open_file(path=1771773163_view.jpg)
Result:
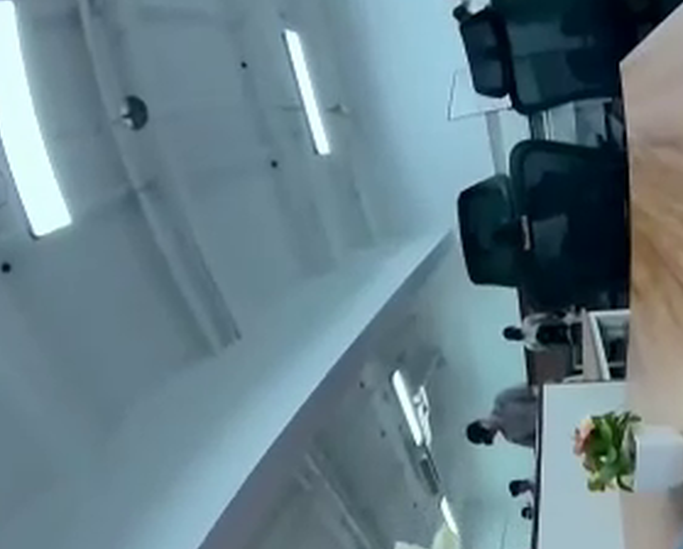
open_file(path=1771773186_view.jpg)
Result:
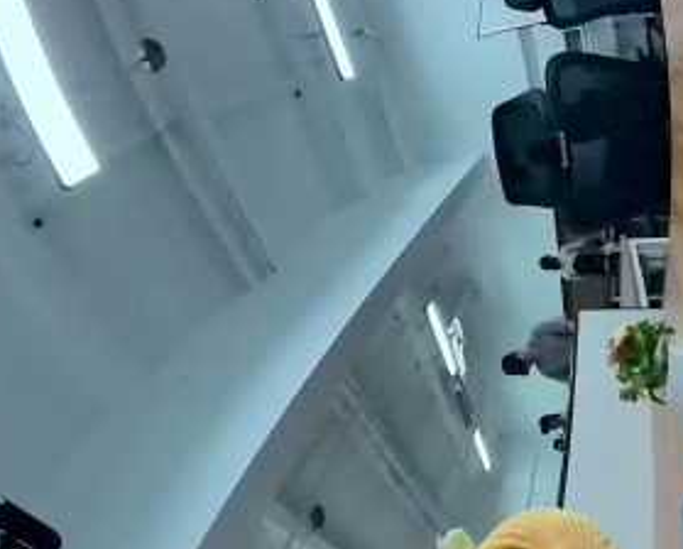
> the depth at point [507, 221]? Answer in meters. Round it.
about 4.7 m
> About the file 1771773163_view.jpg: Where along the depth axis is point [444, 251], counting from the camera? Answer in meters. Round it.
about 4.5 m
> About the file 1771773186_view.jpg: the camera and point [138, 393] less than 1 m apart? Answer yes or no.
no
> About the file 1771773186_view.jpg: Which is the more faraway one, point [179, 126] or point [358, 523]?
point [358, 523]
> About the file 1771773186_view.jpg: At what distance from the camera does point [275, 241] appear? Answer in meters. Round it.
about 3.6 m
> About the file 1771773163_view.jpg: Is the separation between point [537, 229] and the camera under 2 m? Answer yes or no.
yes
